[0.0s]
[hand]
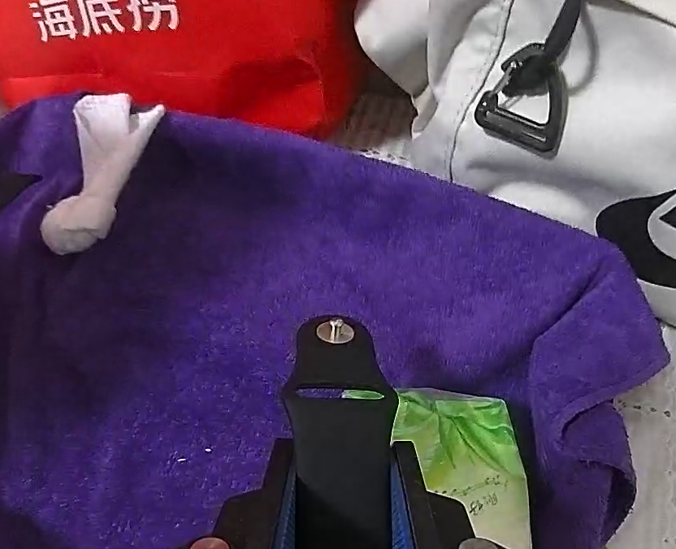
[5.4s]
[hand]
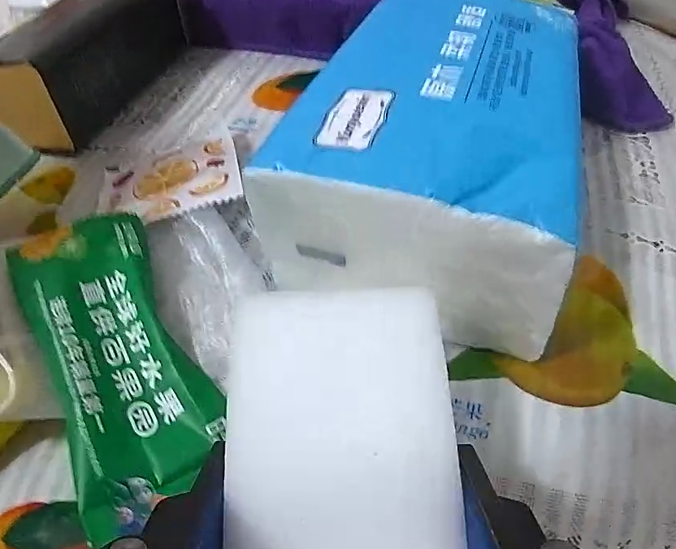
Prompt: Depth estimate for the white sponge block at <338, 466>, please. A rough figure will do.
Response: 99 millimetres

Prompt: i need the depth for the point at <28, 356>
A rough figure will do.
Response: 133 millimetres

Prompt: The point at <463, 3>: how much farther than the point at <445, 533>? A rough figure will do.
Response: 92 millimetres

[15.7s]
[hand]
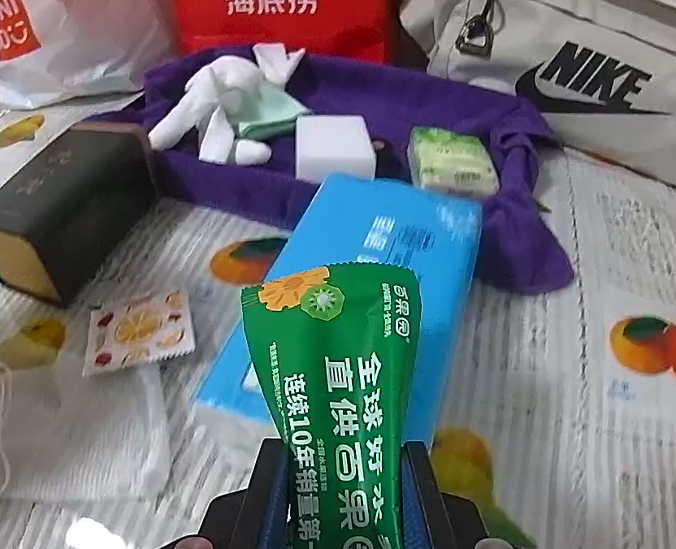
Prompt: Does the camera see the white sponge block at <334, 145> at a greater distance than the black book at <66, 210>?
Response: Yep

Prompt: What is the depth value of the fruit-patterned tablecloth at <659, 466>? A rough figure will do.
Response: 204 millimetres

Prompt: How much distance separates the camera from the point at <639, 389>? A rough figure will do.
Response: 237 millimetres

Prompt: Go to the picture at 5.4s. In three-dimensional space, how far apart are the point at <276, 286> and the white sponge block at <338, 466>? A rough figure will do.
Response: 77 millimetres

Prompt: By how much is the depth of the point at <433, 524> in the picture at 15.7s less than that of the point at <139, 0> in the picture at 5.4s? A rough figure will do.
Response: 154 millimetres

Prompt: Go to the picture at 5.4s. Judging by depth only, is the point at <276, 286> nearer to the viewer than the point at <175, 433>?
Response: Nope

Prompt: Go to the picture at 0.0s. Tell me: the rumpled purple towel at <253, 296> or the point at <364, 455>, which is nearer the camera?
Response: The point at <364, 455>

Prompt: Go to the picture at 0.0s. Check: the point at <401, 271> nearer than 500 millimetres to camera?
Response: Yep

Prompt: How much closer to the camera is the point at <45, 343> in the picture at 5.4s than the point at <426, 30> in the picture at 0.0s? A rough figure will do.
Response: 57 millimetres

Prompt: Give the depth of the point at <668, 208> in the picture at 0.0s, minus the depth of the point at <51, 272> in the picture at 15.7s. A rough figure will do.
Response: -111 millimetres

